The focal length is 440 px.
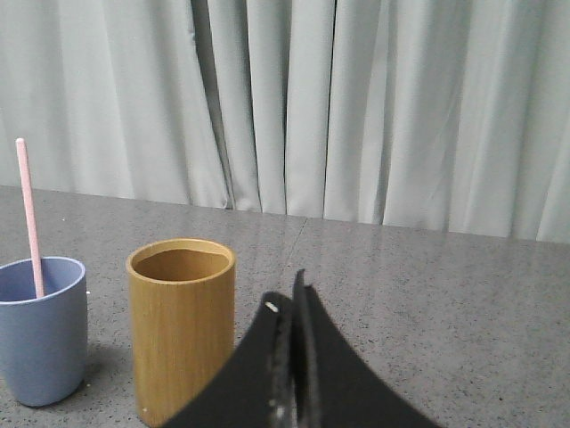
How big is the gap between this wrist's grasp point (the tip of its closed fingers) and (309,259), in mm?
537

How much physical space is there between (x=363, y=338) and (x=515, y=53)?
498 millimetres

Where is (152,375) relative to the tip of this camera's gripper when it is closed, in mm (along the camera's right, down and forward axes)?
(-99, 96, 212)

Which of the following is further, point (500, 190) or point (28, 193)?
point (500, 190)

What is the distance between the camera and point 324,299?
54.3cm

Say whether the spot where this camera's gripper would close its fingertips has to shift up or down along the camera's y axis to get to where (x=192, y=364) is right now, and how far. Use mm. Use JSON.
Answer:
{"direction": "down", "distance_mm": 86}

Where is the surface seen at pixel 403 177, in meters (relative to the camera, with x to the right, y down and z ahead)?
(0.211, -0.045, 0.767)

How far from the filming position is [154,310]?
1.018ft

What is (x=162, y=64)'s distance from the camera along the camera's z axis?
0.792 m

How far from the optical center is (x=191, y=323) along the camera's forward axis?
1.030ft

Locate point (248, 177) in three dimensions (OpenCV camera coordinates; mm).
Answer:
(-62, -48, 821)

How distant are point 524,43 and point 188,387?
66.7cm

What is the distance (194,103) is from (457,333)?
565 mm

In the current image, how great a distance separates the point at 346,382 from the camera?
0.237ft

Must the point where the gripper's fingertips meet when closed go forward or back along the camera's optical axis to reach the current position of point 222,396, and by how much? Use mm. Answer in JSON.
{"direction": "back", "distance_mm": 47}

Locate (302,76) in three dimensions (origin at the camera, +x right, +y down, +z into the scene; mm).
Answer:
(34, -216, 746)

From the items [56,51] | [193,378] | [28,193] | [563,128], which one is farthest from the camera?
[56,51]

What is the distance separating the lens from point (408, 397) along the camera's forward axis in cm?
38.8

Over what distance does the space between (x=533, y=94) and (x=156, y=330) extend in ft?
2.199

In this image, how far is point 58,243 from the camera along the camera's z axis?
26.48 inches

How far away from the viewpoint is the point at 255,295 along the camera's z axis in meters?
0.545

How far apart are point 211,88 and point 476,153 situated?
467mm

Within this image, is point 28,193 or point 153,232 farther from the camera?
point 153,232

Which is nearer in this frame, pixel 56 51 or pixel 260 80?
pixel 260 80

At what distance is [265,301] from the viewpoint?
10.7cm

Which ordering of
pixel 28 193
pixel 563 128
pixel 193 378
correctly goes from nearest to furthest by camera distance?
pixel 193 378 → pixel 28 193 → pixel 563 128

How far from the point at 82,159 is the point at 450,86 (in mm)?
708
